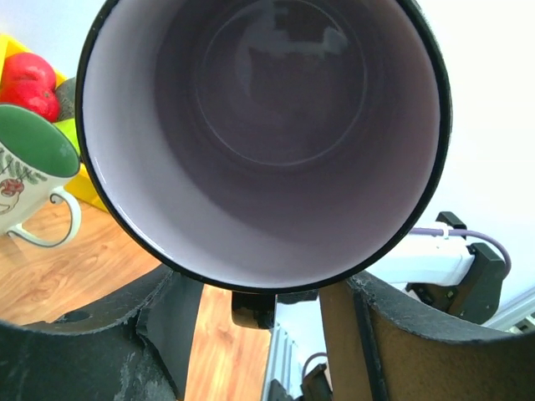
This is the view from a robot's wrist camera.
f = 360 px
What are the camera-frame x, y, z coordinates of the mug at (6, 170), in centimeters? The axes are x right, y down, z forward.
(-24.9, -3.2, 34.8)
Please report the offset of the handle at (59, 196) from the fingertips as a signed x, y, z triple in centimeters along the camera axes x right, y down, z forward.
(-21.8, -2.5, 24.0)
